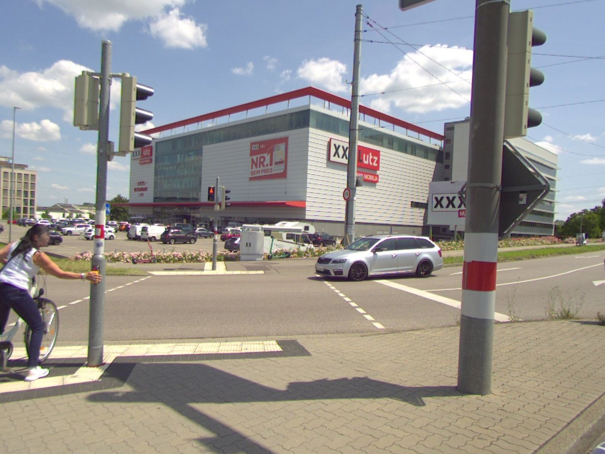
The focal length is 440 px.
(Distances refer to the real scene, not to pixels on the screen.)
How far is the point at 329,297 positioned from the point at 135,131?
6534 mm

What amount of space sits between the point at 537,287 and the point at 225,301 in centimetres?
855

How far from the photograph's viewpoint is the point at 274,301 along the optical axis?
373 inches

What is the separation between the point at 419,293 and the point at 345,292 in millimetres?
1753

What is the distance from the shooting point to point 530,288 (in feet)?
40.6

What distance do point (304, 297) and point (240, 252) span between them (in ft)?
40.3

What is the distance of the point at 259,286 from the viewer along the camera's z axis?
12045mm

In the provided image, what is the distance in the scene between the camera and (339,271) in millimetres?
14148

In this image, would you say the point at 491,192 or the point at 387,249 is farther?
the point at 491,192

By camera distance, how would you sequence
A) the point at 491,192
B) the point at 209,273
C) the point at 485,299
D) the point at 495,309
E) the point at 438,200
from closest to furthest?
the point at 495,309 → the point at 485,299 → the point at 209,273 → the point at 491,192 → the point at 438,200

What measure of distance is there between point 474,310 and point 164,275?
10.3 meters

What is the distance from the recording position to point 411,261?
1510cm

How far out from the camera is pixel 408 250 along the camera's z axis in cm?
1510

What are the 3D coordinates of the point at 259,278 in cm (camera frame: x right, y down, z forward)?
(-143, 163, 1443)

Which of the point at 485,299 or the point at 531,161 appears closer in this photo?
the point at 531,161

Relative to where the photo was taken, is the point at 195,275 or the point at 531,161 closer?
the point at 531,161

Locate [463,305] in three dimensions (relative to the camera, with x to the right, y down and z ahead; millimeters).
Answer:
(3261, 1551, 9364)

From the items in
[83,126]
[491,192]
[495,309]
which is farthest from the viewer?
[491,192]

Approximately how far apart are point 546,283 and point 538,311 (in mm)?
5325

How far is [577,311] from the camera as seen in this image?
26.4 feet

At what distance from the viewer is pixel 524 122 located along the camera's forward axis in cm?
424

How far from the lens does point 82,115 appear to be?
4.68 metres

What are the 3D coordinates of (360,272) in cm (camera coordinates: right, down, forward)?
(179, 141, 1420)
